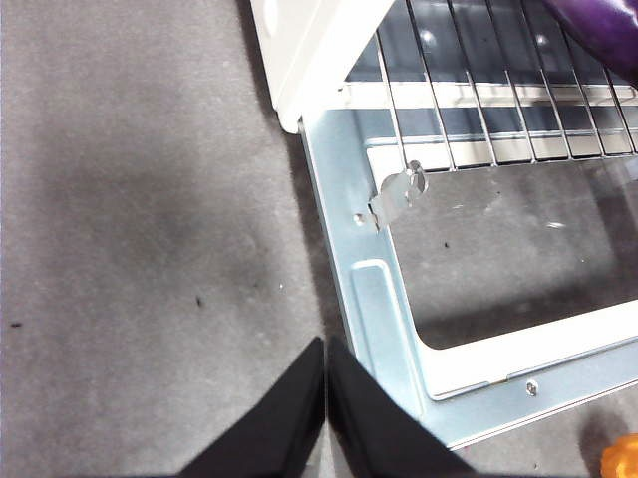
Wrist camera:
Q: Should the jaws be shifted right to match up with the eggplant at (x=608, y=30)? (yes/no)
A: yes
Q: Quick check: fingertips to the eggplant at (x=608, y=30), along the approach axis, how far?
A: roughly 0.175 meters
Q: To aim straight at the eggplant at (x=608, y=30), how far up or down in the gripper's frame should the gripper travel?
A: up 0.092 meters
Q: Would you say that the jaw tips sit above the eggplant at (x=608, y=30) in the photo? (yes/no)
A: no
